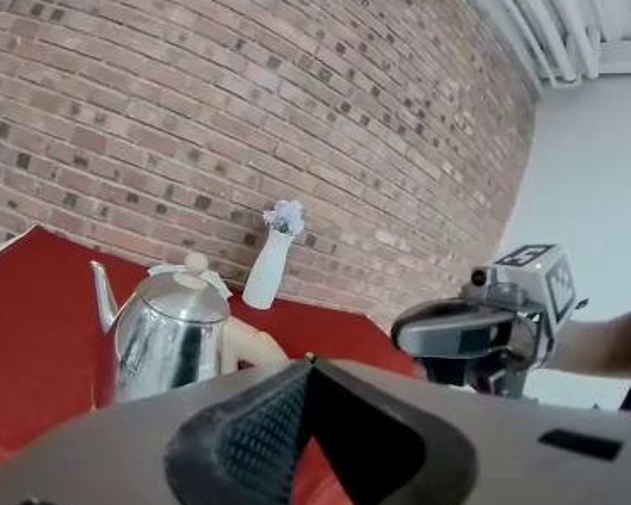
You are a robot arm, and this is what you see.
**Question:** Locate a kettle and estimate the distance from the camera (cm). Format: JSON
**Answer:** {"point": [165, 334], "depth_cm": 21.4}

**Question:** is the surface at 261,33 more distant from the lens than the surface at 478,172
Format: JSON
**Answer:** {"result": false}

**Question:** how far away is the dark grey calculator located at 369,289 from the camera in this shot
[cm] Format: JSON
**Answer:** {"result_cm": null}

